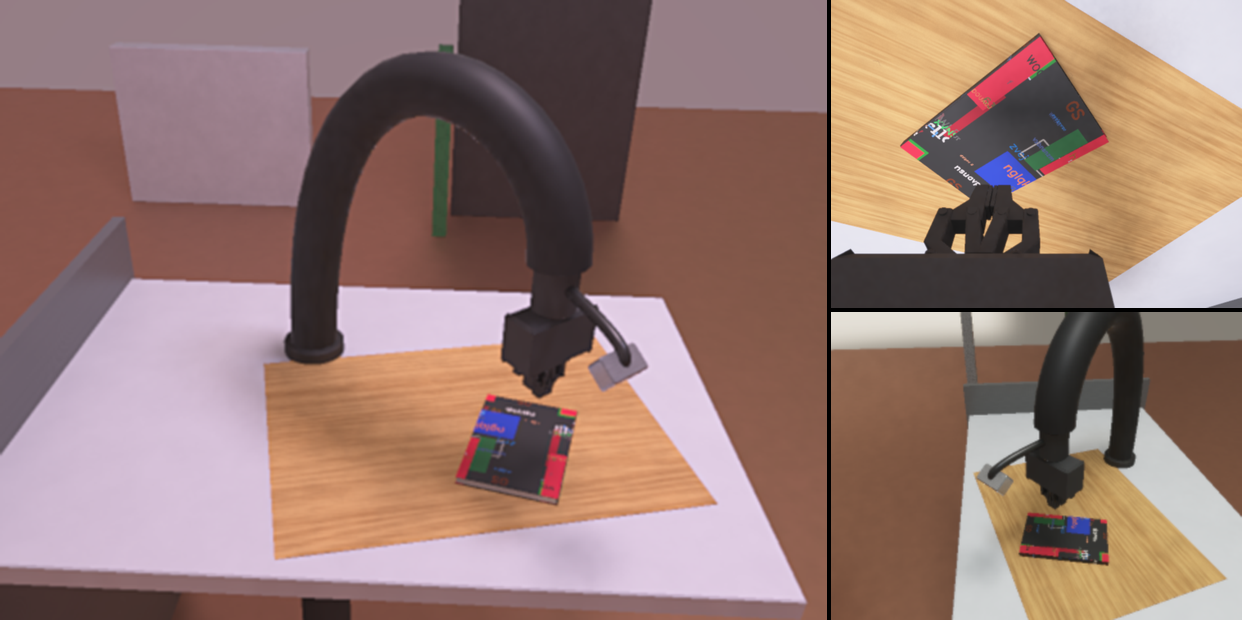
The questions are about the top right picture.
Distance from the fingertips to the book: 9.7 cm.
